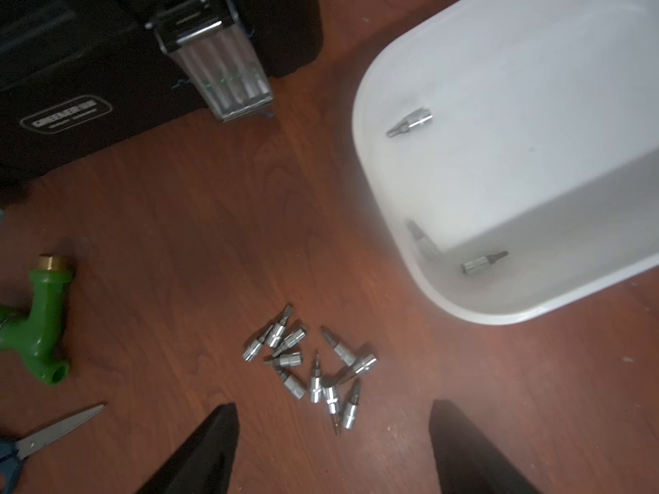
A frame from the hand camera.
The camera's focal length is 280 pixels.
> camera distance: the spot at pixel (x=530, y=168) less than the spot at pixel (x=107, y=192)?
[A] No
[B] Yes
B
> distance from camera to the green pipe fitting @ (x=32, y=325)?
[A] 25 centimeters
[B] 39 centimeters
A
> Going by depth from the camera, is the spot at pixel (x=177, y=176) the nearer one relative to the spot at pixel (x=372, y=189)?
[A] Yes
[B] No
B
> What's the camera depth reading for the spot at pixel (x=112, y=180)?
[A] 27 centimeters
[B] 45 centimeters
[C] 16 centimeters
A
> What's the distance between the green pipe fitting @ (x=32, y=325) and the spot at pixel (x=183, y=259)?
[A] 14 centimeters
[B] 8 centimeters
A
